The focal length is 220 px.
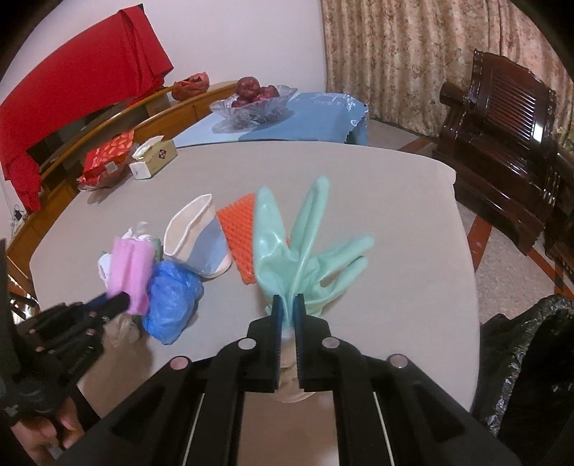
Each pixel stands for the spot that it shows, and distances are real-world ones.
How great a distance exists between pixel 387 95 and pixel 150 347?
2351mm

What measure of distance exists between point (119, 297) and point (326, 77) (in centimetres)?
269.0

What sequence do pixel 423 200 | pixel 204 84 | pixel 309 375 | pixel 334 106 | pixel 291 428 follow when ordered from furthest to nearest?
pixel 204 84
pixel 334 106
pixel 423 200
pixel 291 428
pixel 309 375

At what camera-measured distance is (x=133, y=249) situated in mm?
182

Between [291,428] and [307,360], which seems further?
[291,428]

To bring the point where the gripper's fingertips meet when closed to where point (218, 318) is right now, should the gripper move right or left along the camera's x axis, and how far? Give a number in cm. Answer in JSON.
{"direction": "left", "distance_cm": 7.4}

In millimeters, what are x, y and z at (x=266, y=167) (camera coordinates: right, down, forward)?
(-40, -142, 397)

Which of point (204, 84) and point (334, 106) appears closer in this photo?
point (334, 106)

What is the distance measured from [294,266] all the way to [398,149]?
1.651 meters

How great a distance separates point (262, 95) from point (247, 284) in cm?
55.5

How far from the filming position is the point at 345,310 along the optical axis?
7.94 inches

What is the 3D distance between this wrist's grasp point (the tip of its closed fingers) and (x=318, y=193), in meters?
0.080

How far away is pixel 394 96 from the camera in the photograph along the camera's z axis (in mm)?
1542

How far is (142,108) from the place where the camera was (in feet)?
2.947

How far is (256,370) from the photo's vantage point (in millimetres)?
68

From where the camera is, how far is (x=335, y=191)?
322 millimetres

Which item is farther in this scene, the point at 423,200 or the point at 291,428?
the point at 423,200

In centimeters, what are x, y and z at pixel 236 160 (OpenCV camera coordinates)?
(-10.9, -17.8, 44.0)

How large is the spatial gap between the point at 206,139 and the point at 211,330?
0.560 meters

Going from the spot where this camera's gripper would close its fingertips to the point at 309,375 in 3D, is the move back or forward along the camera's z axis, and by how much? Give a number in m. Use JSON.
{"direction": "back", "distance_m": 0.063}

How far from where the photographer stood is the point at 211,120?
0.733 meters

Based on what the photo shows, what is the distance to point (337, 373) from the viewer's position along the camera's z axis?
0.211 ft

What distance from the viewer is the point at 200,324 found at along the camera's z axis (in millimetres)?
211

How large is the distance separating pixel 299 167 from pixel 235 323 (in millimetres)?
289

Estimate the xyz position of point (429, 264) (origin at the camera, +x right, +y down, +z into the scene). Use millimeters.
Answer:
(166, 24, 217)

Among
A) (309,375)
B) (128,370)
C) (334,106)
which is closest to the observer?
(309,375)

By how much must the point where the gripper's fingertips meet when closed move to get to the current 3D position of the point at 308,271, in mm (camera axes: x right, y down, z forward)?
(12, -19, 8)
